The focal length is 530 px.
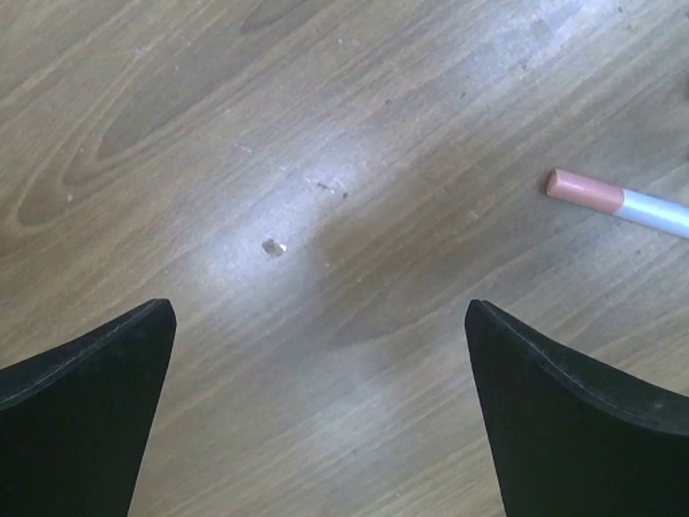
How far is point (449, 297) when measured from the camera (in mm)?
252

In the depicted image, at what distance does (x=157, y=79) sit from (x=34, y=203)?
3.65 inches

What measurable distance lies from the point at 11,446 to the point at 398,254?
19.2 centimetres

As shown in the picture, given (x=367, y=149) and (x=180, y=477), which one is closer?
(x=367, y=149)

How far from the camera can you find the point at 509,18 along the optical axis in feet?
0.756

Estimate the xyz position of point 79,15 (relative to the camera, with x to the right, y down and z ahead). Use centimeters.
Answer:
(-12.9, -11.9, 25.1)

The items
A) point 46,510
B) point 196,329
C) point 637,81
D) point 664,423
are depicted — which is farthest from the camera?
point 196,329

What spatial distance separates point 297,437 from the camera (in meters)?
0.272

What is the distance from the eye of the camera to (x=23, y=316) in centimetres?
27.9

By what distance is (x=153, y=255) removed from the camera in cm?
26.5

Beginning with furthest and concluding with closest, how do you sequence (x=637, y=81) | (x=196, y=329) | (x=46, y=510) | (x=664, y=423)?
(x=196, y=329) > (x=637, y=81) > (x=46, y=510) > (x=664, y=423)

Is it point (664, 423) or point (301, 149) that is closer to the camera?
point (664, 423)

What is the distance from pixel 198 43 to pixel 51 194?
0.108m

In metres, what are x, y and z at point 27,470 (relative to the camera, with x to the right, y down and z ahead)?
(-0.050, 0.033, 0.082)

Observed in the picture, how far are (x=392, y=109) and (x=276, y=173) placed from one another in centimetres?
6.3

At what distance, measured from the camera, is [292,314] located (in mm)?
262

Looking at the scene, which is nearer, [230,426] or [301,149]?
[301,149]

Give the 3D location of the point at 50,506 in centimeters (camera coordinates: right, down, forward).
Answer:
(-5.0, 4.2, 8.9)

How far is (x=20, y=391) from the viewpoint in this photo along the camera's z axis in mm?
84

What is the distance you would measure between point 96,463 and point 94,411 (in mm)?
11

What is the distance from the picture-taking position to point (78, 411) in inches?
3.85

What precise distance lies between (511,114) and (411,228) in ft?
0.224

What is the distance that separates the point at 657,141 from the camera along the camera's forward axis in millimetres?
232
